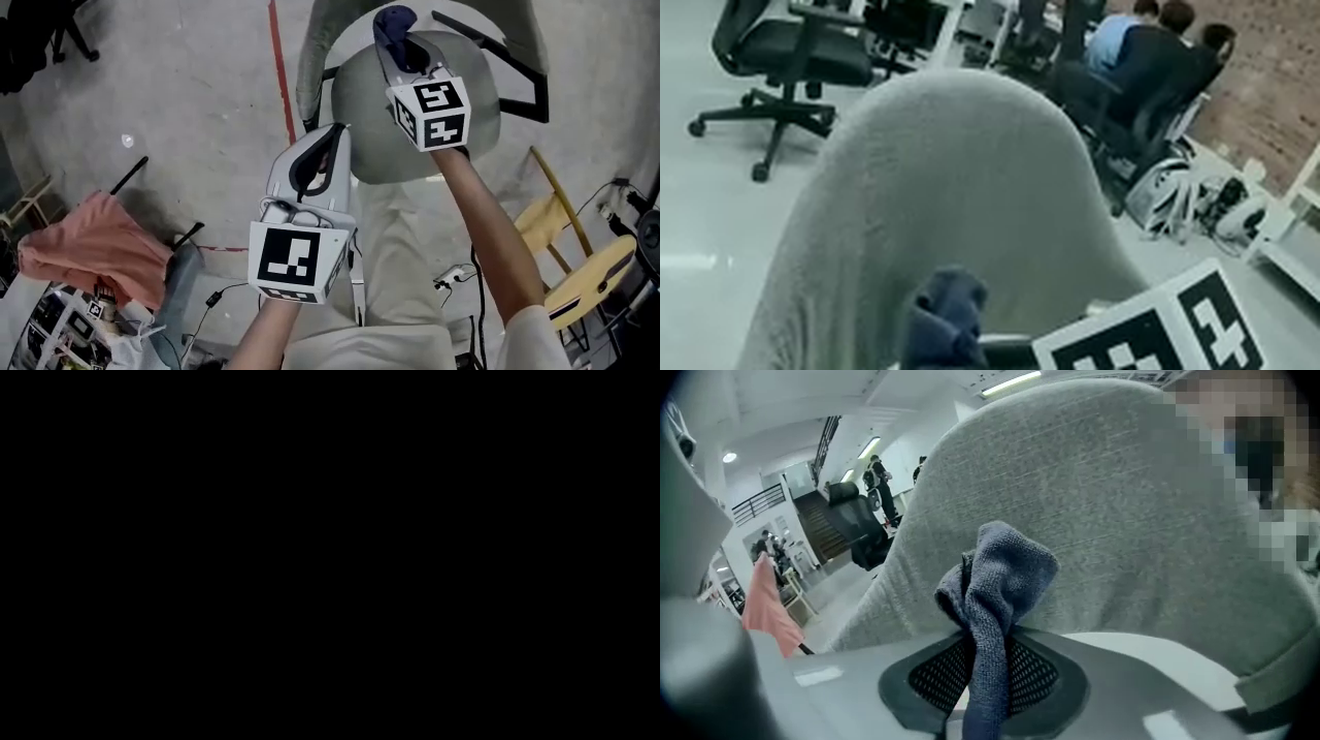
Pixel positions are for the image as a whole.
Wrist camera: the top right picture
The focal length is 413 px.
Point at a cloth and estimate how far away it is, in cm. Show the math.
Location: (945, 318)
Opposite edges: (908, 323), (978, 323)
Size in pixels = 978 − 908 = 70 px
Physical size ≈ 4.7 cm
Distance = focal length × physical size / size in pixels = 413 × 4.7 / 70 = 27.7 cm
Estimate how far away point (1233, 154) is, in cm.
295.0
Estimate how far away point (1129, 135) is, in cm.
206.5
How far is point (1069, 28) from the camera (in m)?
2.777
